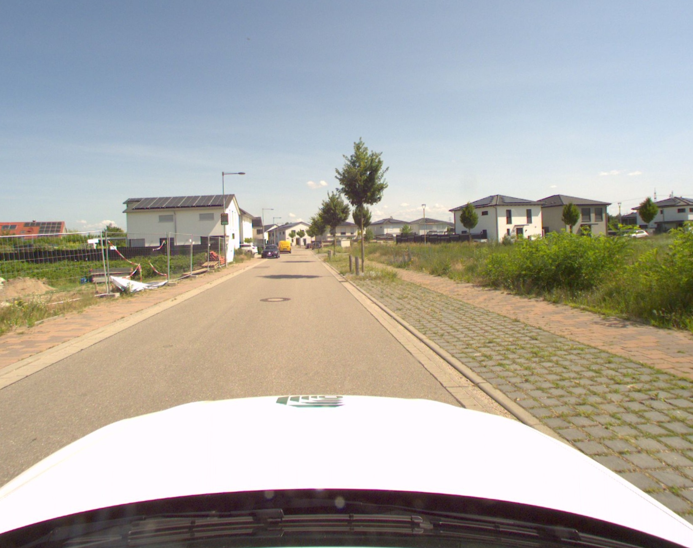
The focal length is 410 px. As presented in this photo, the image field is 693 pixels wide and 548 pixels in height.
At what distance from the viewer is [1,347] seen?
574cm

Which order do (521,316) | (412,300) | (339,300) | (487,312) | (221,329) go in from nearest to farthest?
(221,329), (521,316), (487,312), (412,300), (339,300)

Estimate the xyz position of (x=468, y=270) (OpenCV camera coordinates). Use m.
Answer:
(4.21, -0.17, 15.10)

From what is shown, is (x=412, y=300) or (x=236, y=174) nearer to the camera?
(x=412, y=300)

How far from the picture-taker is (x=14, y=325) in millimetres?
6942

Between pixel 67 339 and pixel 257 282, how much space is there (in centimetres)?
1003

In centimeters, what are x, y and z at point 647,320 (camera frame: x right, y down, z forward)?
(457, 67, 692)

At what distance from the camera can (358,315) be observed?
8.79m

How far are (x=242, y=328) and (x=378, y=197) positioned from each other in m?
12.5

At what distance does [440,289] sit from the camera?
12115 mm

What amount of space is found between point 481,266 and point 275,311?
8173 mm

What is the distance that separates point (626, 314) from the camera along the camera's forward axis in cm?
735

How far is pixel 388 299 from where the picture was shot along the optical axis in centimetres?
1073

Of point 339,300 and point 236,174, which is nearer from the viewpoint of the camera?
point 339,300

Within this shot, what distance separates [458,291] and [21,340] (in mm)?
9859

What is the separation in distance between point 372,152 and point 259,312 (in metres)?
11.7

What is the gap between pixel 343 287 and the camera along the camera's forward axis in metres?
14.1

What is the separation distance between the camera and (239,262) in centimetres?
3274

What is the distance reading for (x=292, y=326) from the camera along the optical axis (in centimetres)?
760

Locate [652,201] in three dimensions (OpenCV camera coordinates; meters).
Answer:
(45.36, -11.00, 66.18)

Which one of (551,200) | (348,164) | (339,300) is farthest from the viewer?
(551,200)

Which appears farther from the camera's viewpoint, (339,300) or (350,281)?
(350,281)

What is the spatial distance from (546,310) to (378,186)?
10968 mm
